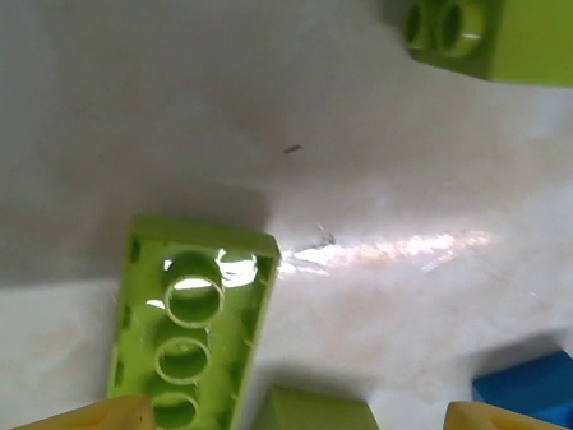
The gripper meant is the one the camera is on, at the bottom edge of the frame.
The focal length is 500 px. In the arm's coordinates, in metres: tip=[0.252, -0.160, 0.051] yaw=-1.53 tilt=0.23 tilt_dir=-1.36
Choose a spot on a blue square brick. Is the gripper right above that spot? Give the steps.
Blue square brick: pixel (550, 389)
Spot straight below the gripper: (266, 313)
Offset right in the image ≈ 0.080 m
Offset up in the image ≈ -0.028 m
Image right, in the arm's axes = (cos(yaw), sin(yaw)) = (cos(-1.53), sin(-1.53)) = (0.041, -0.999)
Image up, in the arm's axes = (-sin(yaw), cos(yaw)) = (0.999, 0.041)
Move = offset right * image right + offset up * image up = 0.080 * (0.041, -0.999) + (-0.028) * (0.999, 0.041) = (-0.025, -0.081) m
Target = tip + move = (0.252, -0.160) + (-0.025, -0.081) = (0.227, -0.241) m
Distance to move = sqrt((-0.025)^2 + (-0.081)^2) = 0.085 m
Lined up (within 0.02 m)? 0.085 >= 0.02, so no
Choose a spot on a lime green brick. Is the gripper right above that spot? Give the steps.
Lime green brick: pixel (513, 7)
Spot straight below the gripper: (266, 313)
Offset right in the image ≈ 0.035 m
Offset up in the image ≈ 0.072 m
Image right, in the arm's axes = (cos(yaw), sin(yaw)) = (cos(-1.53), sin(-1.53)) = (0.041, -0.999)
Image up, in the arm's axes = (-sin(yaw), cos(yaw)) = (0.999, 0.041)
Move = offset right * image right + offset up * image up = 0.035 * (0.041, -0.999) + 0.072 * (0.999, 0.041) = (0.073, -0.032) m
Target = tip + move = (0.252, -0.160) + (0.073, -0.032) = (0.325, -0.192) m
Distance to move = sqrt(0.073^2 + (-0.032)^2) = 0.080 m
Lined up (within 0.02 m)? 0.080 >= 0.02, so no
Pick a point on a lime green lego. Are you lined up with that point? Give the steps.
Lime green lego: pixel (198, 281)
Spot straight below the gripper: (266, 313)
Offset right in the image ≈ -0.016 m
Offset up in the image ≈ 0.017 m
Image right, in the arm's axes = (cos(yaw), sin(yaw)) = (cos(-1.53), sin(-1.53)) = (0.041, -0.999)
Image up, in the arm's axes = (-sin(yaw), cos(yaw)) = (0.999, 0.041)
Move = offset right * image right + offset up * image up = -0.016 * (0.041, -0.999) + 0.017 * (0.999, 0.041) = (0.016, 0.017) m
Target = tip + move = (0.252, -0.160) + (0.016, 0.017) = (0.268, -0.143) m
Distance to move = sqrt(0.016^2 + 0.017^2) = 0.023 m
Lined up (within 0.02 m)? 0.023 >= 0.02, so no
